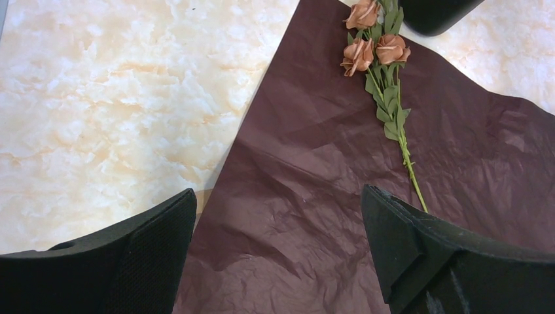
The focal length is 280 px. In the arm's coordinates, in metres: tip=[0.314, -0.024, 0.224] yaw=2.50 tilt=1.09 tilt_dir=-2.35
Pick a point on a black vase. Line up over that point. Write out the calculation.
Black vase: pixel (435, 13)
Spot straight below the gripper: (241, 205)
Error right in the image ≈ 0.269 m
Error up in the image ≈ 0.275 m
Image right, in the arm's axes = (cos(yaw), sin(yaw)) = (cos(2.50), sin(2.50)) = (-0.801, 0.598)
Image up, in the arm's axes = (-sin(yaw), cos(yaw)) = (-0.598, -0.801)
Move = error right × image right + error up × image up = 0.269 × (-0.801, 0.598) + 0.275 × (-0.598, -0.801) = (-0.380, -0.059) m
Goal = tip + move = (0.314, -0.024) + (-0.380, -0.059) = (-0.066, -0.083) m
Distance to move = √((-0.380)² + (-0.059)²) = 0.385 m
Lined up before the move (within 0.02 m)? 0.385 ≥ 0.02, so no
